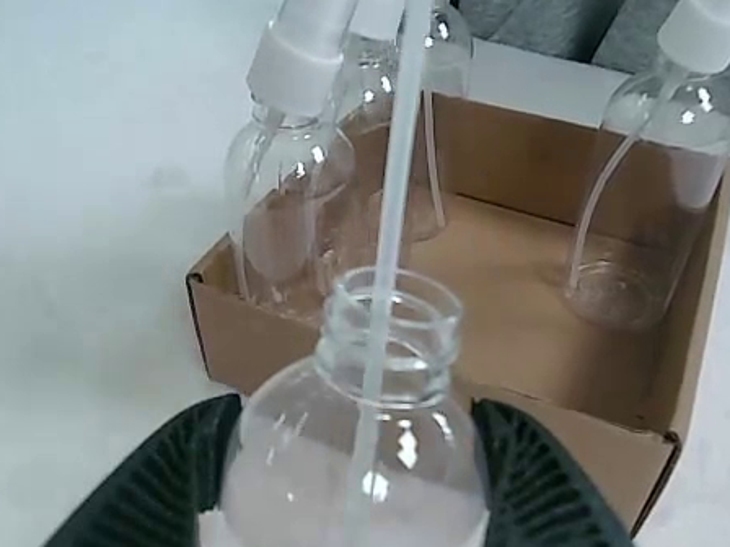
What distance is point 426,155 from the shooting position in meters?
0.311

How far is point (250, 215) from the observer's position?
0.216m

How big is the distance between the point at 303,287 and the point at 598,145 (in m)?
0.117

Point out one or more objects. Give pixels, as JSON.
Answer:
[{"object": "clear bottle", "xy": [352, 520]}]

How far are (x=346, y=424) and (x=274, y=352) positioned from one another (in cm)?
11.6

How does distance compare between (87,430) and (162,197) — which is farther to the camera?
(162,197)

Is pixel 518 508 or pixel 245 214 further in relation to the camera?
pixel 245 214

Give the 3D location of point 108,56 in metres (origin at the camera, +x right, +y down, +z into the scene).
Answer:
(-0.160, -0.135, 0.466)

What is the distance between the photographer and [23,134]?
0.396 m

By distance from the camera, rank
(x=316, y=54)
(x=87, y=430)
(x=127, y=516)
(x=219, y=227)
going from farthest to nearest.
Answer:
(x=219, y=227), (x=87, y=430), (x=316, y=54), (x=127, y=516)

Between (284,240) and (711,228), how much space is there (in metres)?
0.146

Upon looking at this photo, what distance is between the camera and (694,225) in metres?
0.256

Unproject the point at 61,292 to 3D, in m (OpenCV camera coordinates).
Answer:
(-0.126, 0.008, 0.305)

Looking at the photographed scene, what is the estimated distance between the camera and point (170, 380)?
26.9cm

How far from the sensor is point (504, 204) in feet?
1.132

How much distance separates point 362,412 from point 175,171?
0.928 ft

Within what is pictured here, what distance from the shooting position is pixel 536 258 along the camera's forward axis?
31.9 cm

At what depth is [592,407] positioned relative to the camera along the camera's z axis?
258 millimetres
